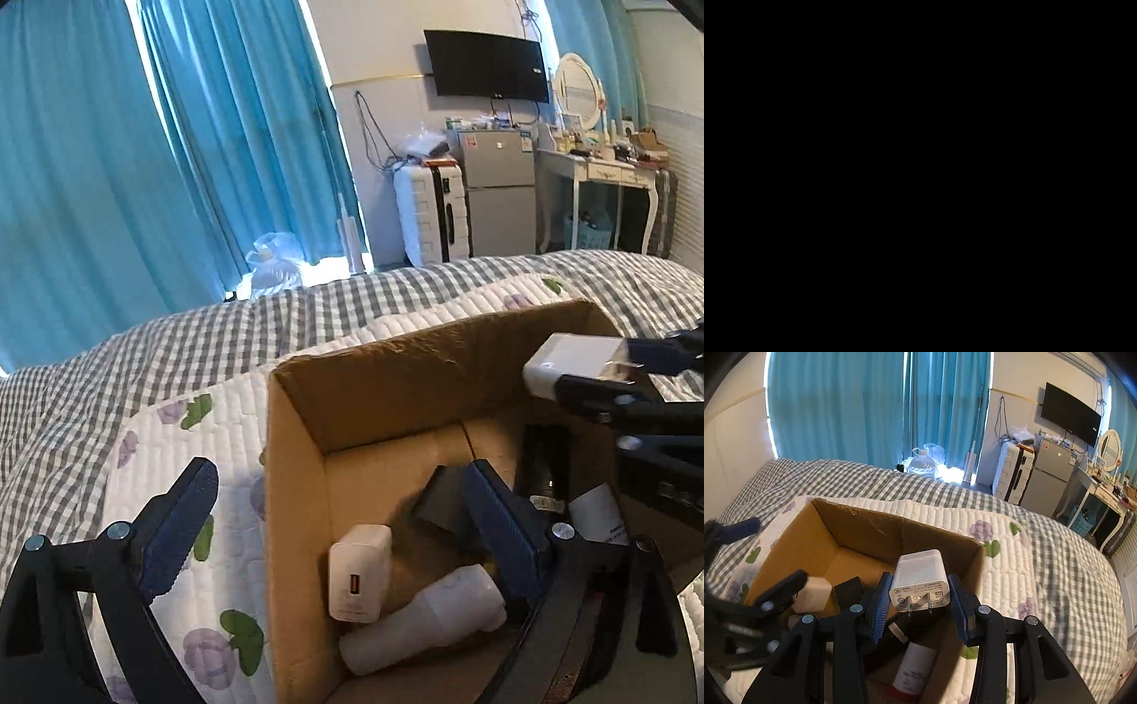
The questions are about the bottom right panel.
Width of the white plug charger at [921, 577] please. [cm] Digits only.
3.7
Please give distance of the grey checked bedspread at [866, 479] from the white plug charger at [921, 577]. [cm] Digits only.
36.1
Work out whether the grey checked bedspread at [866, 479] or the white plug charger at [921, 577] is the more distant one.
grey checked bedspread
